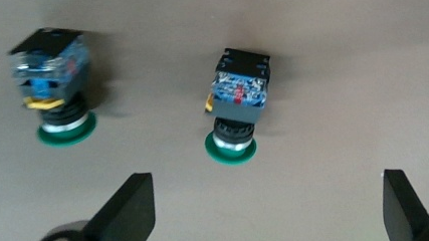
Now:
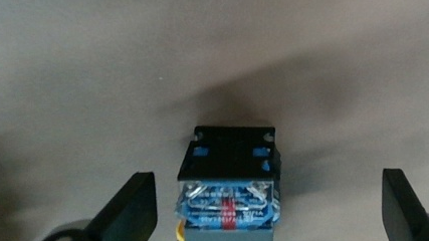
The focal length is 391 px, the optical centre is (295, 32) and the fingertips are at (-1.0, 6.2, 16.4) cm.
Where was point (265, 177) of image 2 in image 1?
[262, 77]
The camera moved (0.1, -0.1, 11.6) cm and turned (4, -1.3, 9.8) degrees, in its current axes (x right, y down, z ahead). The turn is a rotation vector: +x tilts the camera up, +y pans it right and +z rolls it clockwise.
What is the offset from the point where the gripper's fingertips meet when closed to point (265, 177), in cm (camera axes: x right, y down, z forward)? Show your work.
Match in image 1: (262, 77)
Lens distortion: small
With the camera's turn undone = (262, 77) rotated by (-4, 1.3, -9.8) degrees = (281, 109)
Disparity in y = 109 - 177 = -68 px
Pixels from centre = 109 - 32 = 77 px
Depth = (focal length × move down - pixels from centre × move ahead) / disparity = (391 × (-0.1) - 77 × 11.6) / (-68) = (-39.1 - 893.2) / (-68) = -932.3 / (-68) = 13.7 cm
Right of the camera = (x - centre x) × depth / focal length = (265 - 295) × 13.7 / 391 = -1.1 cm
Down from the camera = (y - centre y) × depth / focal length = (177 - 32) × 13.7 / 391 = 5.1 cm
From the fingertips = (right, down, depth) - fingertips = (-1.1, 5.1, 13.7) - (-1.0, 6.2, 16.4) = (-0.1, -1.1, -2.7) cm
Between the fingers? maybe
